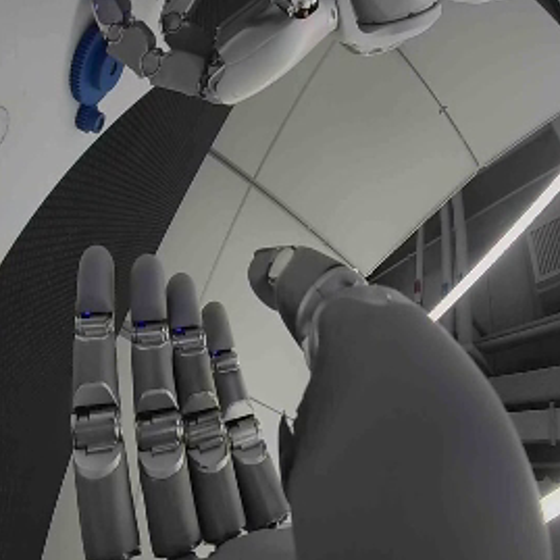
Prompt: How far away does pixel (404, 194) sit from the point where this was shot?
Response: 141 centimetres.

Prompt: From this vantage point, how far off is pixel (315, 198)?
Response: 145 centimetres.

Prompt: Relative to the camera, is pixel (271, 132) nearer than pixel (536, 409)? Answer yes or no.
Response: Yes.

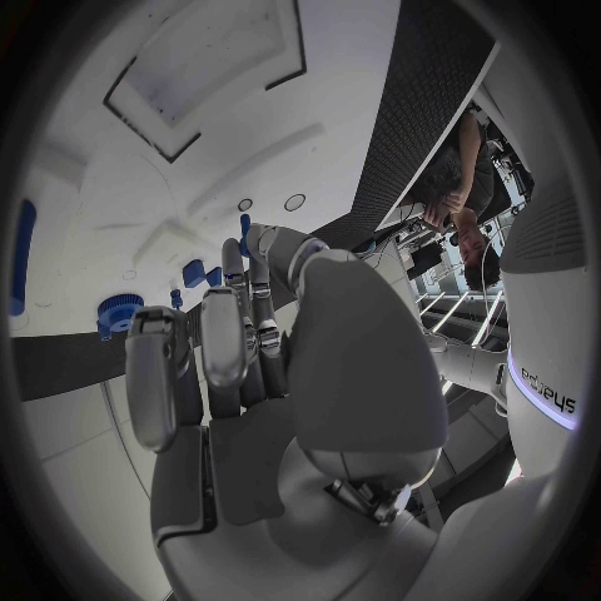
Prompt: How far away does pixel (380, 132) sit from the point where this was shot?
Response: 11 centimetres.

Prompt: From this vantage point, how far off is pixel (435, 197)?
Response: 60 centimetres.

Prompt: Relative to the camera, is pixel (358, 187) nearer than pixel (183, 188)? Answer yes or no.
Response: No.

